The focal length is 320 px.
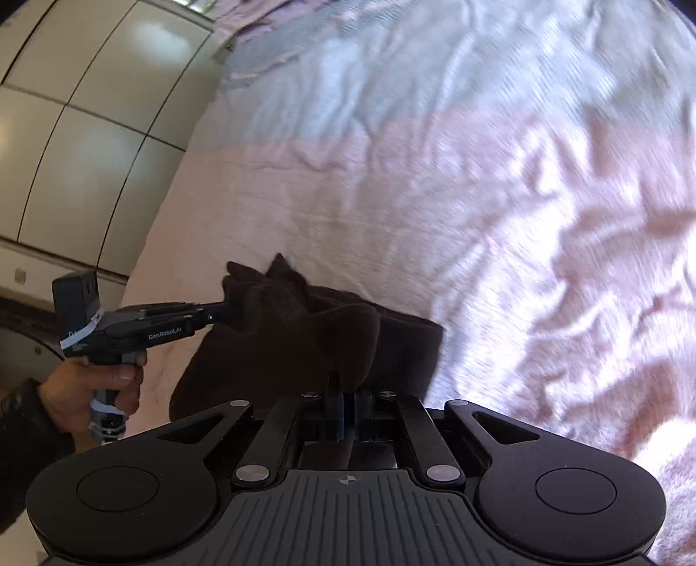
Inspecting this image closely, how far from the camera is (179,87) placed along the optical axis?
1.339m

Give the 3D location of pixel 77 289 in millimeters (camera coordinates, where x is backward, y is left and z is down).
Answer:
(-199, 229, -10)

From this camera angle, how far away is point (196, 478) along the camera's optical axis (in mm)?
52

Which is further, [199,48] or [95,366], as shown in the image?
[199,48]

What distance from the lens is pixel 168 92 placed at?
4.331 ft

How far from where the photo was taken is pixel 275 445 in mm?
67

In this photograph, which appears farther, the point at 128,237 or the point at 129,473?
the point at 128,237

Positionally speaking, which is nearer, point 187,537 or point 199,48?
point 187,537

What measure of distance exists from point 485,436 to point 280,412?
55 millimetres

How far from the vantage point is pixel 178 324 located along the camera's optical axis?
0.866 ft

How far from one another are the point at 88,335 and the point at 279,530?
0.887 ft

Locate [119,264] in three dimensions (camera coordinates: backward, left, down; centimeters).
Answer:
(-163.3, 144.0, -23.6)

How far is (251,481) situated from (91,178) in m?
2.071

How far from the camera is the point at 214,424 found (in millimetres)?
78

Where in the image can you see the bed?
(478, 196)

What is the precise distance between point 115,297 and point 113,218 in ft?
1.629

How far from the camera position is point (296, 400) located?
0.308 feet

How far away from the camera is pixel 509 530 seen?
39mm
